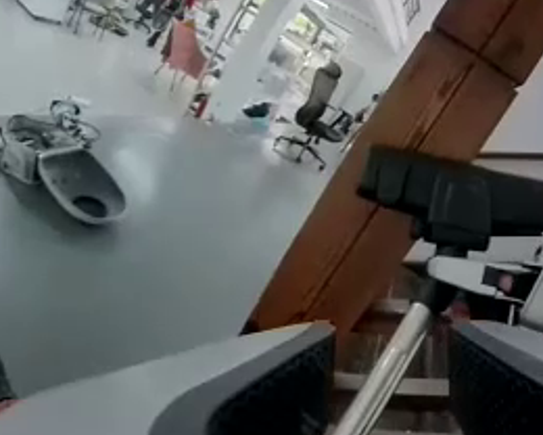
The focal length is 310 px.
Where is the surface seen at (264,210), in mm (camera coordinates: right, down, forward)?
(-54, -52, 2370)

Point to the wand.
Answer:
[362, 415]

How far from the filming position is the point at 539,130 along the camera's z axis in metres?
1.310

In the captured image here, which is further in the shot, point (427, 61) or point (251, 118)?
point (251, 118)

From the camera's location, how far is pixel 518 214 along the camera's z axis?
27.3 centimetres

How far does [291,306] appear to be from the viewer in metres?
0.520

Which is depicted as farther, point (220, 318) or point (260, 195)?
point (260, 195)

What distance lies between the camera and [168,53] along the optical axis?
4160mm

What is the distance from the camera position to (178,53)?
4104 millimetres

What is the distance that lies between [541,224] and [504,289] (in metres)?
0.105

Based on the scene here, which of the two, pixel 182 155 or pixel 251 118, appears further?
pixel 251 118

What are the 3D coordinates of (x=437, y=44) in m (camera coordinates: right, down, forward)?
(0.195, -0.218, 0.318)

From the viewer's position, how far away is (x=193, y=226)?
6.112 ft

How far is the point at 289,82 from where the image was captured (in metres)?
4.289

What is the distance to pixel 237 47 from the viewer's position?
3110mm

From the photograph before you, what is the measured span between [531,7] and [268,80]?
14.204 feet

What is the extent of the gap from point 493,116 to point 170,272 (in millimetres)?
1433

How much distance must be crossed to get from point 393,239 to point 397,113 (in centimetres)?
17.6
